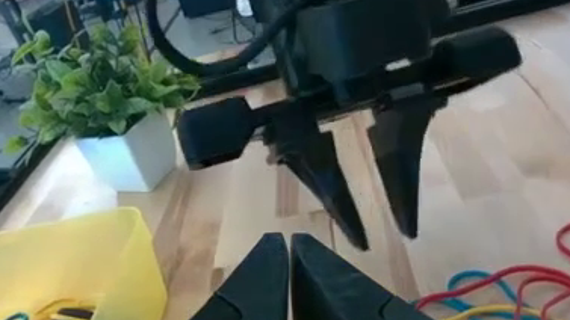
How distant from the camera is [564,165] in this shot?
33.9 centimetres

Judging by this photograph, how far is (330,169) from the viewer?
26.0 cm

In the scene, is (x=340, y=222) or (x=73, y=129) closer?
(x=340, y=222)

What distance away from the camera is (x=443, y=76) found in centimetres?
27.0

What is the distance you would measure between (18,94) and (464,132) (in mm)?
4135

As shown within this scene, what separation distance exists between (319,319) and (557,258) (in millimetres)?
244

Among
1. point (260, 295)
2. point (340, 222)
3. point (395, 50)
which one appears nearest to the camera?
point (260, 295)

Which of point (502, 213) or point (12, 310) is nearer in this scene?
point (502, 213)

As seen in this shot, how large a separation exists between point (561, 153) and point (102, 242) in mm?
319

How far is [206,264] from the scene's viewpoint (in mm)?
345

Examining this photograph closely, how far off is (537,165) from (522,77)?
0.446 ft

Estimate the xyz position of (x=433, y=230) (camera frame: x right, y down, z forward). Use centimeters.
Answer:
(9.3, 4.5, 31.8)

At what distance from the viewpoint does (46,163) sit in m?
0.583

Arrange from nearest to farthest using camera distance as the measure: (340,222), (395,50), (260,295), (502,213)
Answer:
(260,295) → (395,50) → (340,222) → (502,213)

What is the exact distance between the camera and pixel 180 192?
1.440ft

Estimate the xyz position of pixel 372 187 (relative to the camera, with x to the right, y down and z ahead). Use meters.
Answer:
(0.064, 0.021, 0.373)

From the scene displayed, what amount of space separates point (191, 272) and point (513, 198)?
0.220 meters

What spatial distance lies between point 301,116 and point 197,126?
2.15 inches

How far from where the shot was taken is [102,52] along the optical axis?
40.8 cm

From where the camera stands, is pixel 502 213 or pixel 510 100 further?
pixel 510 100

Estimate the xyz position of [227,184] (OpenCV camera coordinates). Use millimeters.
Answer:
(-51, 22, 430)

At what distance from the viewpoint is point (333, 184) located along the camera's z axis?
26.1 centimetres

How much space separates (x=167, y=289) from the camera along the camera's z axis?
0.333 metres
